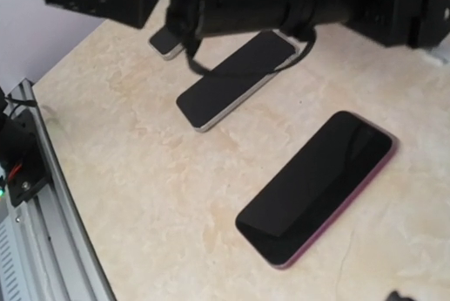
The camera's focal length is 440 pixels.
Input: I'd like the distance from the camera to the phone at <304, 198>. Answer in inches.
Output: 14.4 in
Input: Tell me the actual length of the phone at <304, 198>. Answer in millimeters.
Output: 147 mm
